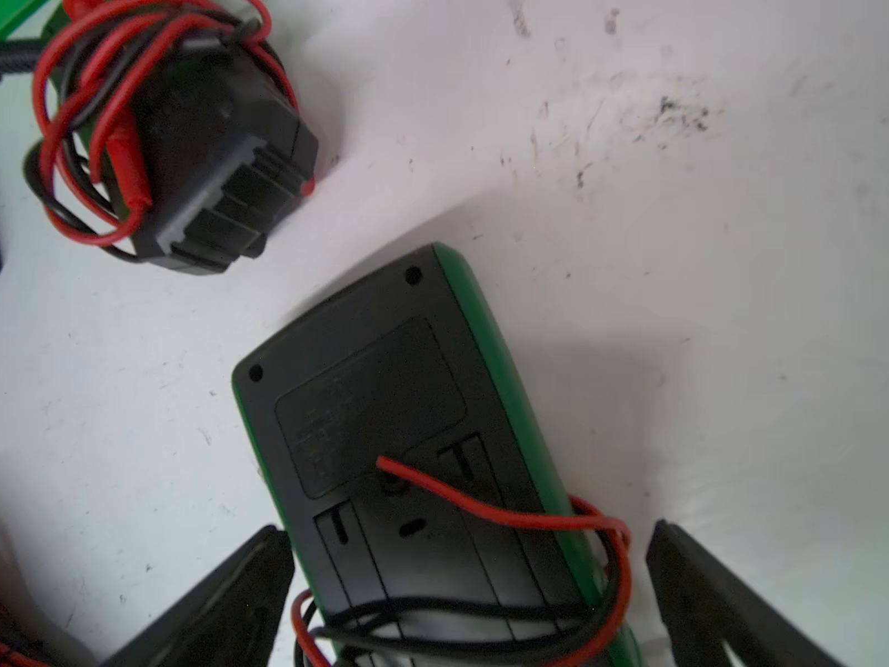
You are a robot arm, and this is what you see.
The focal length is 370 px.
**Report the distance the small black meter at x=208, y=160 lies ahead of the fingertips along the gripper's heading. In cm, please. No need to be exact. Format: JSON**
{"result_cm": 6}

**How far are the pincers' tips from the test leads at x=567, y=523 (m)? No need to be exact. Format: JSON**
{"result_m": 0.03}

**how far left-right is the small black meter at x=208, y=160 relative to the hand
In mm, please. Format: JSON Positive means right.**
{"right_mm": -78}

